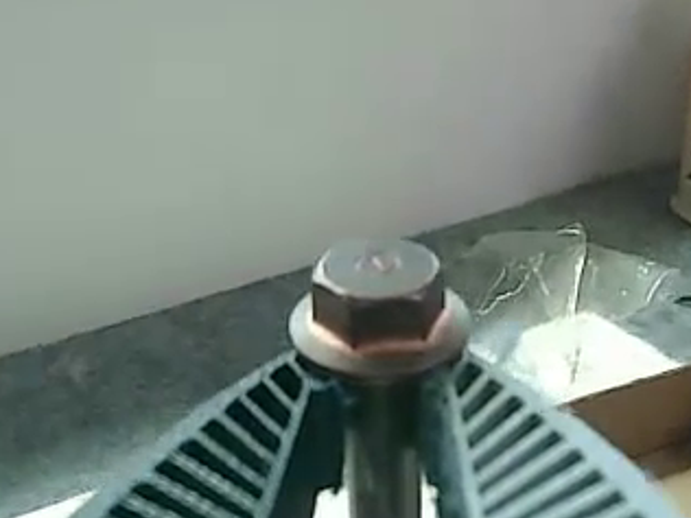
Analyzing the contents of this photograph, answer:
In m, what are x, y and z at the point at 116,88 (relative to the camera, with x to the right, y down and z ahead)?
(-0.114, -0.086, 0.497)

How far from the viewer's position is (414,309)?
0.11 m

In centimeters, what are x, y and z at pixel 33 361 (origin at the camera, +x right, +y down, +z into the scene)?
(-16.4, 5.4, 53.5)

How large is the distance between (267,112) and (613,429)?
0.25m

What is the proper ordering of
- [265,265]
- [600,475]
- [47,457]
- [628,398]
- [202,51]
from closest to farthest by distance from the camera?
1. [600,475]
2. [628,398]
3. [47,457]
4. [202,51]
5. [265,265]

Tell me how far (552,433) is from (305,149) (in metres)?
0.47

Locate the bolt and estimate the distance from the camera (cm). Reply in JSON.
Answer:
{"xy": [383, 510], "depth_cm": 12.5}

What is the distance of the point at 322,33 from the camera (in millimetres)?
534

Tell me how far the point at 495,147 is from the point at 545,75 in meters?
0.06

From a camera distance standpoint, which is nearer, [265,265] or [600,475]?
[600,475]

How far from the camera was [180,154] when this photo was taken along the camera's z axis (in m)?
0.53

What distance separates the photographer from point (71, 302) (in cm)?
54.5

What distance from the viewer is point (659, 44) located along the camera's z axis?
25.94 inches

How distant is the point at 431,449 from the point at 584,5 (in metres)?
0.55

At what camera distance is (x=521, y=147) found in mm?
646

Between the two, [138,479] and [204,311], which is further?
[204,311]

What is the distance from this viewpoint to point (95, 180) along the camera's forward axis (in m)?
0.52

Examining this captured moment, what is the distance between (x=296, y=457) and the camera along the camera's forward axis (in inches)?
4.36
